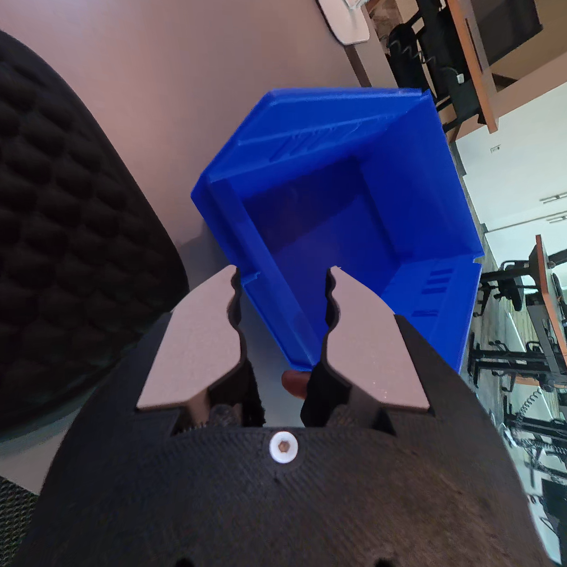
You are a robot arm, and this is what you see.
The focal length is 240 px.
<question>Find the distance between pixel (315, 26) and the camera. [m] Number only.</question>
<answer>0.334</answer>
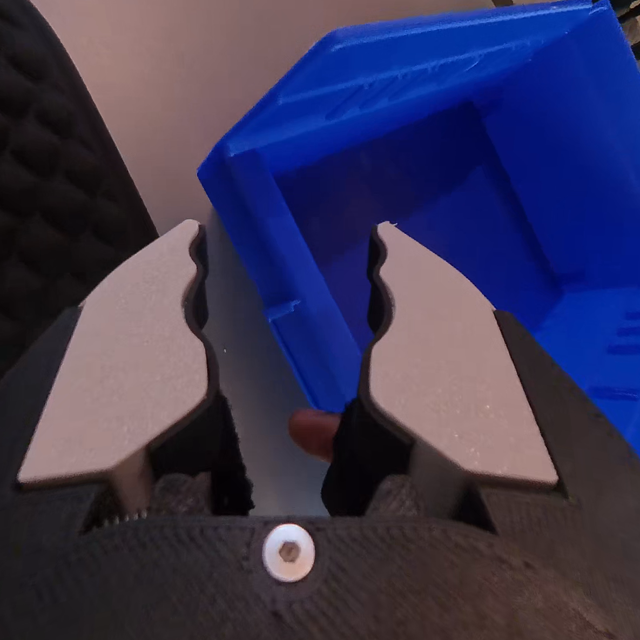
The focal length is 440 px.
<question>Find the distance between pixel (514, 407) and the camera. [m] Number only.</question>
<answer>0.078</answer>
